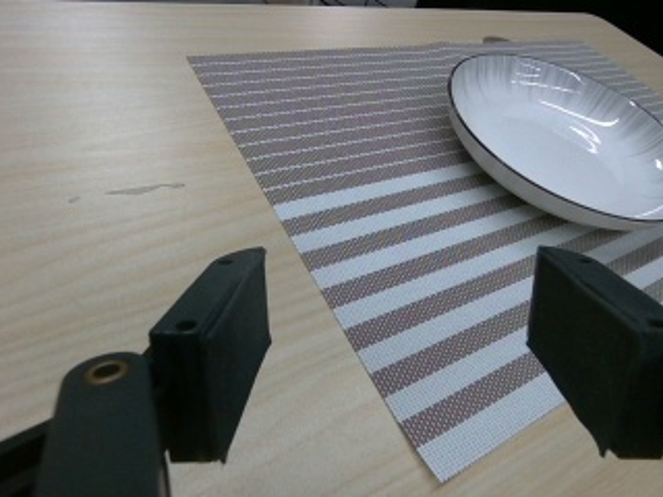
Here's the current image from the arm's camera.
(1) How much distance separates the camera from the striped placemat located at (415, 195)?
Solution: 26.6cm
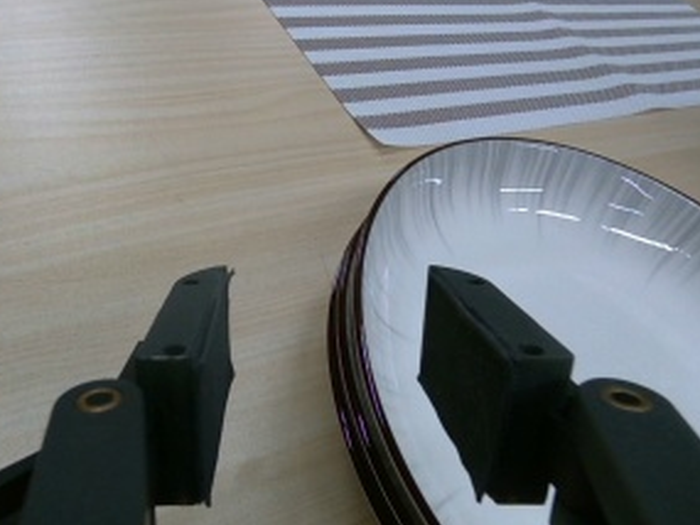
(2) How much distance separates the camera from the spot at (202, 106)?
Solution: 23.9cm
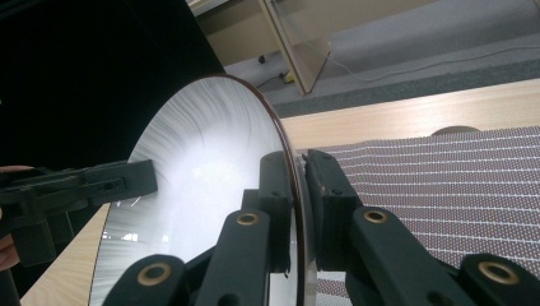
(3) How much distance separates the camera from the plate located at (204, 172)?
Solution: 18.9cm
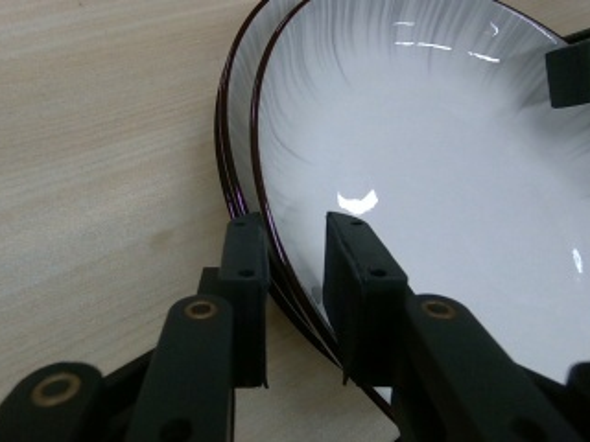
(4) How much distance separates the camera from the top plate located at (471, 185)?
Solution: 18.8cm
